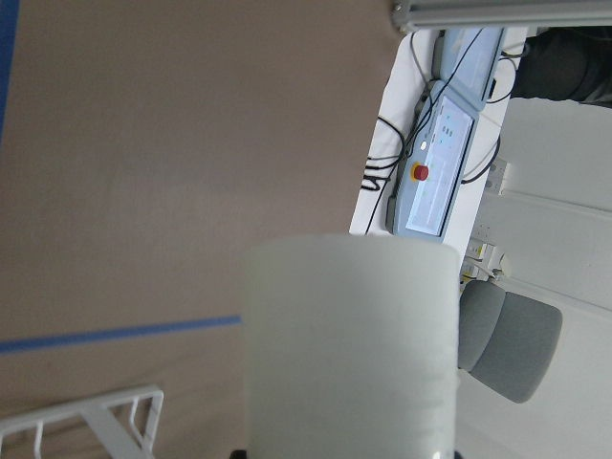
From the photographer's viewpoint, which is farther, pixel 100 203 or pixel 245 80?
pixel 245 80

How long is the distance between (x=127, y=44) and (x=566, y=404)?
96.41 inches

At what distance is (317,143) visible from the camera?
48.9 centimetres

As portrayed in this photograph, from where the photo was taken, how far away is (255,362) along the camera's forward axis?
120mm

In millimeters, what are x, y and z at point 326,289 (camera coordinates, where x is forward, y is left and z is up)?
(107, -5, -15)

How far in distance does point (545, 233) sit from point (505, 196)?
0.887 ft

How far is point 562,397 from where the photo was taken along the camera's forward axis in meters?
2.109

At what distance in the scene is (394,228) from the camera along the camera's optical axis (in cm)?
82.0

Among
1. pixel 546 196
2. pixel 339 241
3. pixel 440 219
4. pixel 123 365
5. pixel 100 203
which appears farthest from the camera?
pixel 546 196

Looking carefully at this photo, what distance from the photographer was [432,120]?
2.637 ft

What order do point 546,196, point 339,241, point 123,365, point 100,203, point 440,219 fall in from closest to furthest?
point 339,241 < point 100,203 < point 123,365 < point 440,219 < point 546,196

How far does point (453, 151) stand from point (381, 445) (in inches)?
34.25

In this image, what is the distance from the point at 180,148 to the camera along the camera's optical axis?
36.9 cm

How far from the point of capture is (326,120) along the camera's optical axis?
1.603ft

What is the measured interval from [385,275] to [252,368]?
0.149 feet

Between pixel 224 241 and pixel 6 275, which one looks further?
pixel 224 241

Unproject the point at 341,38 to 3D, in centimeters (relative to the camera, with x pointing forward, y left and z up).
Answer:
(47.1, -3.7, 20.2)

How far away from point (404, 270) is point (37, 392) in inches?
13.60

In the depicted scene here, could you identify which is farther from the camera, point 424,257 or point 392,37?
point 392,37

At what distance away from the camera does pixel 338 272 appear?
10.7 cm

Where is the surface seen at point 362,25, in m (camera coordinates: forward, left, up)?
(0.489, -0.062, 0.224)

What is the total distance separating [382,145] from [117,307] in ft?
1.721

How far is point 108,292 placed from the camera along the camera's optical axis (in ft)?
1.175
